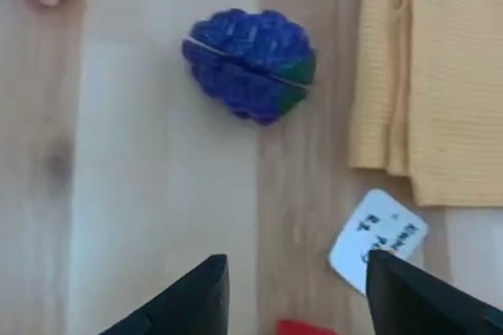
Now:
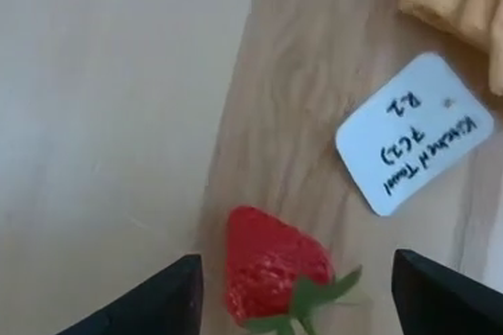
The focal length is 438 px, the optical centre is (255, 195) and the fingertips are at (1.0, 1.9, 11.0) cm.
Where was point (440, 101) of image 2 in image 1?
[390, 216]
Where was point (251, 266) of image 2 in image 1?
out of view
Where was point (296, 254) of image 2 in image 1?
out of view
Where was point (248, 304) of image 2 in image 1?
out of view
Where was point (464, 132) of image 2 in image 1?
[411, 233]
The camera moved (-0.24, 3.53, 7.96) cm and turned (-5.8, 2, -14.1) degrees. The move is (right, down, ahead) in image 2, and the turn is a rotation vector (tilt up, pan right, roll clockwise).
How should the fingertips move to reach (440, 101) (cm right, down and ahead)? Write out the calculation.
Match in image 1: (390, 216)
Lens distortion: small
With the camera's turn undone = (390, 216) rotated by (5.8, -2, 14.1) degrees = (370, 202)
Parallax in y = 202 − 101 = 101 px
Pixels from centre = 202 − 195 = 7 px
Depth = (focal length × move down − pixels from centre × move ahead) ÷ parallax = (438 × 3.53 − 7 × 7.96) ÷ 101 = (1546.14 − 55.72) ÷ 101 = 1490.42 ÷ 101 = 14.8 cm
Right of the camera = (x − centre x) × depth ÷ focal length = (440 − 255) × 14.8 ÷ 438 = 6.3 cm
Down from the camera = (y − centre y) × depth ÷ focal length = (101 − 195) × 14.8 ÷ 438 = -3.2 cm
From the fingertips = (right, down, depth) − fingertips = (6.3, -3.2, 14.8) − (1.0, 1.9, 11.0) = (5.3, -5.1, 3.8) cm
Would the fingertips close on that exact spot? no
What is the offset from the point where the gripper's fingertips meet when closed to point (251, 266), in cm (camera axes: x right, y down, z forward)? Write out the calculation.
Match in image 1: out of view, so can't triangulate
Estimated depth ≈ 11.2 cm
Right of the camera = (x − centre x) × depth ÷ focal length = (251 − 255) × 11.2 ÷ 438 = -0.1 cm
Down from the camera = (y − centre y) × depth ÷ focal length = (266 − 195) × 11.2 ÷ 438 = 1.8 cm
From the fingertips = (right, down, depth) − fingertips = (-0.1, 1.8, 11.2) − (1.0, 1.9, 11.0) = (-1.1, -0.1, 0.2) cm
Would the fingertips close on that exact spot? yes
